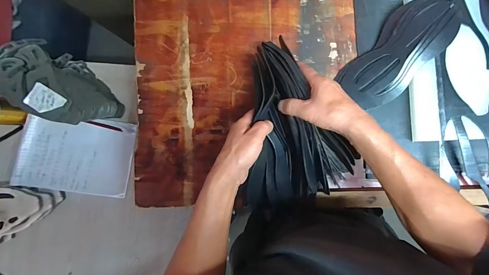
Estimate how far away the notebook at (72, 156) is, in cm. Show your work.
Edges: (18, 147), (132, 161)
Real size ≈ 29.0 cm
Size in pixels = √((132 - 18)² + (161 - 147)²) = 115 px
Focal length ≈ 270 px
Distance = focal length · real size / size in pixels = 270 · 29.0 / 115 = 68.1 cm
